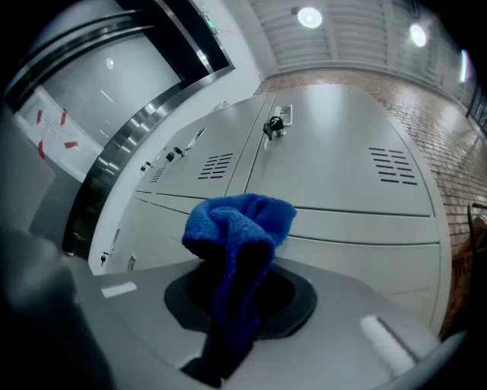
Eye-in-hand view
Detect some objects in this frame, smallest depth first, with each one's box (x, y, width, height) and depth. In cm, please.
1. grey metal locker: [109, 196, 86, 77]; 20.4 cm
2. grey metal locker: [138, 96, 128, 102]; 22.6 cm

